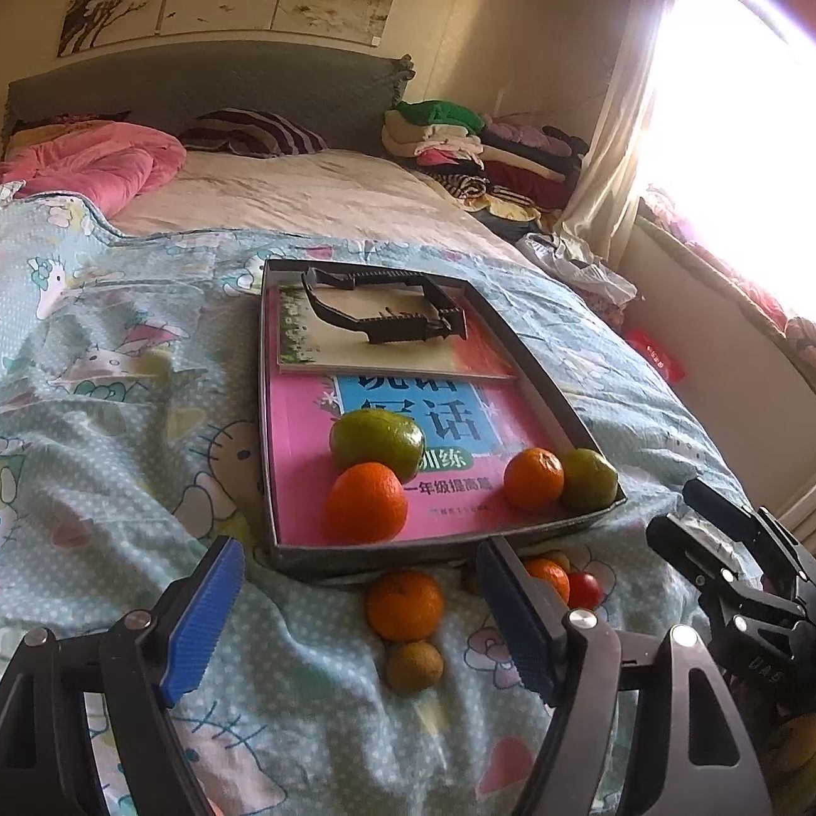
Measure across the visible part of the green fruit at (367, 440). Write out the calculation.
Actual size ≈ 5.3 cm
Endpoints: (331, 432), (423, 453)
Size in the image = √((423 − 331)² + (453 − 432)²) = 94 px
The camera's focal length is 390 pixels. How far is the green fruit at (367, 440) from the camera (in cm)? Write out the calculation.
Depth = focal length × actual size ÷ size in the image = 390 × 5.3 ÷ 94 = 22.0 cm
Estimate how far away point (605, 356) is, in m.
0.427
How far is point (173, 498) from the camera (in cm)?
19.0
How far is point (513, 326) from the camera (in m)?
0.419
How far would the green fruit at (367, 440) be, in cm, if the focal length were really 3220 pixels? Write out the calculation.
Depth = focal length × actual size ÷ size in the image = 3220 × 5.3 ÷ 94 = 181.6 cm
